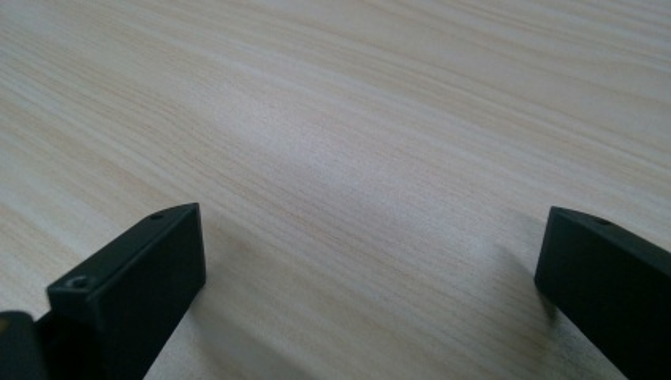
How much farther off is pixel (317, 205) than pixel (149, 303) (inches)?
Pixel (317, 205) sits 1.9 inches further back.
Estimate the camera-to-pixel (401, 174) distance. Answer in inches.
Somewhere near 4.4 inches.
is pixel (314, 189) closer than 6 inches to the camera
yes
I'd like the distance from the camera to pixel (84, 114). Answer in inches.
About 4.8 inches.
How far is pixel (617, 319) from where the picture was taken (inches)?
2.6 inches or so.
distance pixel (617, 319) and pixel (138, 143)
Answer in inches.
About 5.4 inches, straight-line.
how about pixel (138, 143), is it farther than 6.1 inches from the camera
no
